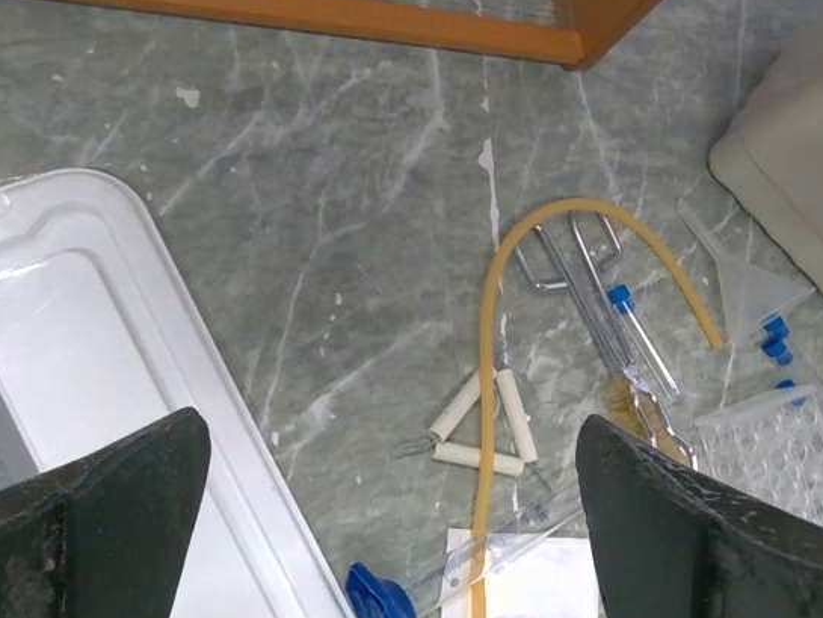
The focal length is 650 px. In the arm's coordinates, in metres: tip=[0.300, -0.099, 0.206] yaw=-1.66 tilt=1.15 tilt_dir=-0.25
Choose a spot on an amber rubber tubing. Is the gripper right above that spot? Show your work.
Amber rubber tubing: at (487, 360)
Where the gripper would land: (269, 463)
Error right in the image ~ 0.115 m
Error up in the image ~ 0.060 m
Image right, in the arm's axes = (cos(yaw), sin(yaw)) = (cos(-1.66), sin(-1.66)) = (-0.089, -0.996)
Image up, in the arm's axes = (-sin(yaw), cos(yaw)) = (0.996, -0.089)
Move = error right * image right + error up * image up = 0.115 * (-0.089, -0.996) + 0.060 * (0.996, -0.089) = (0.050, -0.120) m
Goal = tip + move = (0.300, -0.099) + (0.050, -0.120) = (0.350, -0.219) m
Distance to move = sqrt(0.050**2 + (-0.120)**2) = 0.130 m
Lined up (within 0.02 m)? 0.130 >= 0.02, so no
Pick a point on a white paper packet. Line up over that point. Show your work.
White paper packet: at (535, 593)
Where the gripper would land: (269, 463)
Error right in the image ~ 0.152 m
Error up in the image ~ -0.067 m
Image right, in the arm's axes = (cos(yaw), sin(yaw)) = (cos(-1.66), sin(-1.66)) = (-0.089, -0.996)
Image up, in the arm's axes = (-sin(yaw), cos(yaw)) = (0.996, -0.089)
Move = error right * image right + error up * image up = 0.152 * (-0.089, -0.996) + (-0.067) * (0.996, -0.089) = (-0.080, -0.145) m
Goal = tip + move = (0.300, -0.099) + (-0.080, -0.145) = (0.220, -0.244) m
Distance to move = sqrt((-0.080)**2 + (-0.145)**2) = 0.166 m
Lined up already (within 0.02 m)? 0.166 >= 0.02, so no
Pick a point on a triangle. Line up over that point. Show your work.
Triangle: at (515, 417)
Where the gripper would land: (269, 463)
Error right in the image ~ 0.138 m
Error up in the image ~ 0.030 m
Image right, in the arm's axes = (cos(yaw), sin(yaw)) = (cos(-1.66), sin(-1.66)) = (-0.089, -0.996)
Image up, in the arm's axes = (-sin(yaw), cos(yaw)) = (0.996, -0.089)
Move = error right * image right + error up * image up = 0.138 * (-0.089, -0.996) + 0.030 * (0.996, -0.089) = (0.018, -0.140) m
Goal = tip + move = (0.300, -0.099) + (0.018, -0.140) = (0.318, -0.239) m
Distance to move = sqrt(0.018**2 + (-0.140)**2) = 0.141 m
Lined up already (within 0.02 m)? 0.141 >= 0.02, so no
